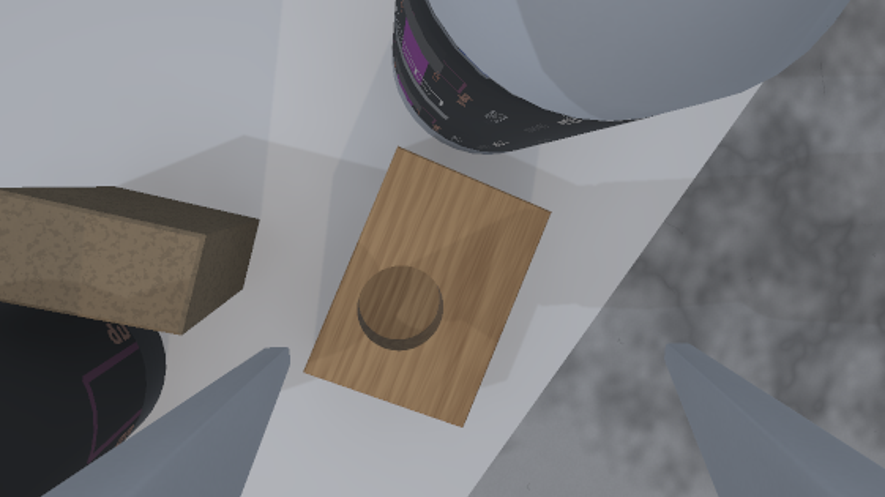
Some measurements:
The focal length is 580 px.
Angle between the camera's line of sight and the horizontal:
81 deg
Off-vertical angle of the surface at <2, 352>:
0 deg
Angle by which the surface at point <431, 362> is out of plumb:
90 deg
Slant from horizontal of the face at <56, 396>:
90 deg
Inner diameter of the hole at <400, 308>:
2.3 cm
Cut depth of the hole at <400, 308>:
1.2 cm
